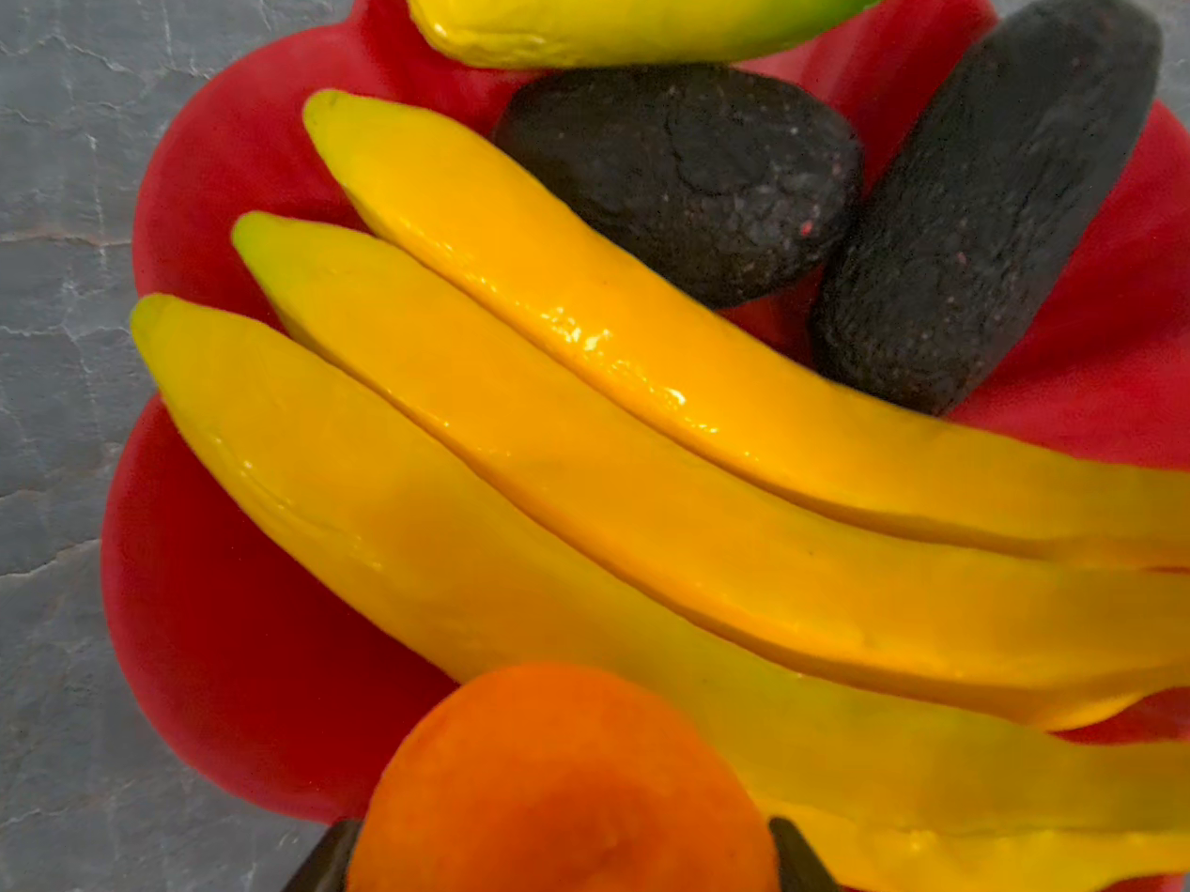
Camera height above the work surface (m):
0.172
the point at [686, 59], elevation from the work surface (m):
0.055
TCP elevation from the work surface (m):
0.069
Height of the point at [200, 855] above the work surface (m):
0.000
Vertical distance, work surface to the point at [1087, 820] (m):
0.075
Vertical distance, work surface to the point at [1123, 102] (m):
0.067
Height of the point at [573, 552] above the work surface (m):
0.045
